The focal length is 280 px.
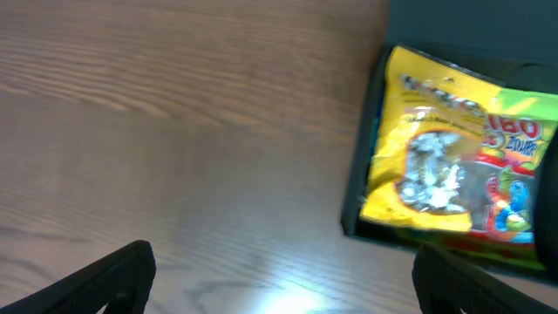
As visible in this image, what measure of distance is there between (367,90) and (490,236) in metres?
0.20

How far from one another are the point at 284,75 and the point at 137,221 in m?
0.27

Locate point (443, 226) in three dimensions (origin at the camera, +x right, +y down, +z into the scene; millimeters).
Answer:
(150, 64, 261)

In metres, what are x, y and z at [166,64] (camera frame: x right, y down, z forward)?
(-0.152, -0.123, 0.370)

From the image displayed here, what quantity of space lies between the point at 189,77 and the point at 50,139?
0.22 m

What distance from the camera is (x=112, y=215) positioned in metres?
0.37

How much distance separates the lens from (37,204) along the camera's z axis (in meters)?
0.39

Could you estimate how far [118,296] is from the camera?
0.262 ft

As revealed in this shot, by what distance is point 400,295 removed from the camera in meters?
0.32

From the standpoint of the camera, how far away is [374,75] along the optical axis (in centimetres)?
30.9

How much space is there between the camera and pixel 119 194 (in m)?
0.37

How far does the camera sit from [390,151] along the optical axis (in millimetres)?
256

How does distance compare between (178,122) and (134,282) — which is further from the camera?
(178,122)

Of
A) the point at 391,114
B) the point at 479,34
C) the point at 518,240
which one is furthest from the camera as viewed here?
the point at 479,34

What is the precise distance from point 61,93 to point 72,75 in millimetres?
30

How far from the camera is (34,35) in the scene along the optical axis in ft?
1.32

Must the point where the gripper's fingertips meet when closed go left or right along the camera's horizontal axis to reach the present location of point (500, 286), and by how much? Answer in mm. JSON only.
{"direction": "right", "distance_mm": 51}

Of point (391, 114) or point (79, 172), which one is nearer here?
point (391, 114)

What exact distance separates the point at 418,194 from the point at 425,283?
0.589ft

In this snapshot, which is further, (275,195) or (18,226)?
(18,226)

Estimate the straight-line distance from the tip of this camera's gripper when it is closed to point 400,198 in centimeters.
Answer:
18.8

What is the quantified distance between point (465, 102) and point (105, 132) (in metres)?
0.42

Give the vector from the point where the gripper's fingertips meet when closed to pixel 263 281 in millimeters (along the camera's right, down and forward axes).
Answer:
(-21, 114, 243)

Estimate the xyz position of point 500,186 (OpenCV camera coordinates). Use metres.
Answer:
(0.214, 0.028, 0.275)

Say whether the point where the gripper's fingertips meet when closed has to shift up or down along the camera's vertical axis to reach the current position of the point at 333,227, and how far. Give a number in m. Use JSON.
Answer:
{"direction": "down", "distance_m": 0.047}

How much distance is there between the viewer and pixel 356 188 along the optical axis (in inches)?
10.96

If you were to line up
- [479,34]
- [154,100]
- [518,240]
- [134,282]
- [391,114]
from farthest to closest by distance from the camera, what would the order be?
[154,100] → [479,34] → [518,240] → [391,114] → [134,282]
